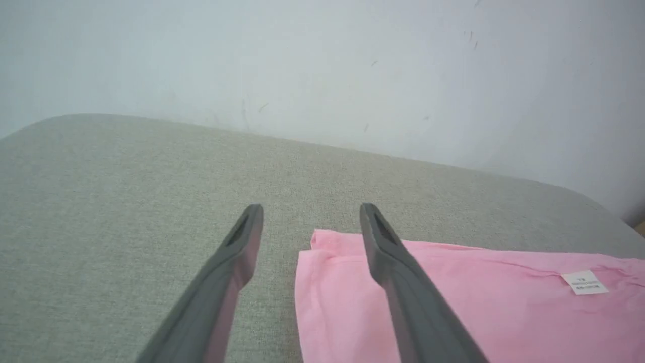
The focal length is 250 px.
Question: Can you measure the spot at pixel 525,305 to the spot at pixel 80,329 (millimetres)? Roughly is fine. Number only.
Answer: 326

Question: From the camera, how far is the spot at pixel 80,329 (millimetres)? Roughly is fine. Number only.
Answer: 147

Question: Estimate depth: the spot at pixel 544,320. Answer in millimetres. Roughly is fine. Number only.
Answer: 190

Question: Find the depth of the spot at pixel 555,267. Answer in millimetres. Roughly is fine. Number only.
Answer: 233

